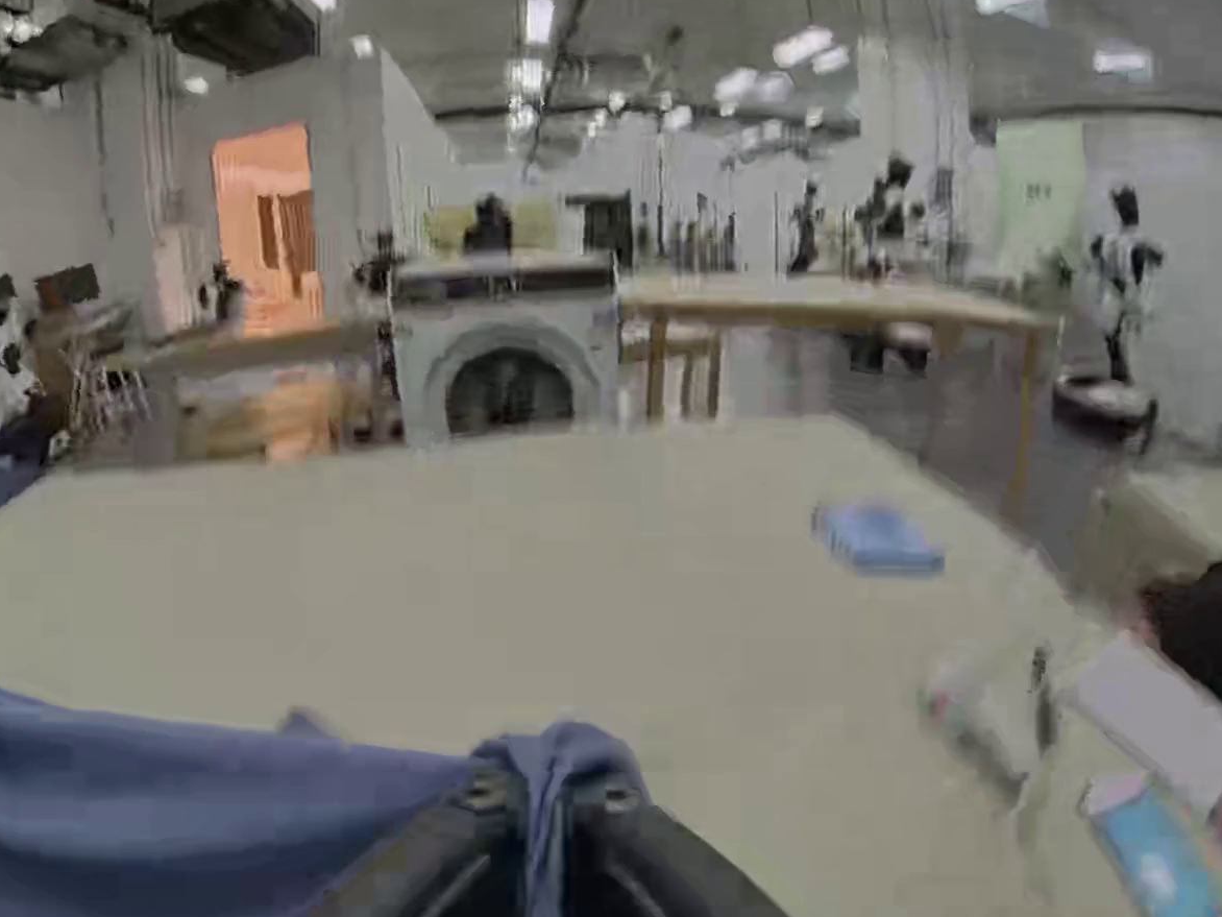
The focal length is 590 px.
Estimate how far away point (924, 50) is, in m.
4.156
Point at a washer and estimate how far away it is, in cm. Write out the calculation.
Position in the image: (502, 340)
Endpoints: (394, 355), (617, 334)
Apparent size = sqrt((617 - 394)^2 + (355 - 334)^2) = 224 px
Actual size: about 58.2 cm
Distance from the camera = focal length * actual size / apparent size = 590 * 58.2 / 224 = 153.3 cm
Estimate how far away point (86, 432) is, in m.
3.488
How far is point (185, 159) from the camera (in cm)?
496.4
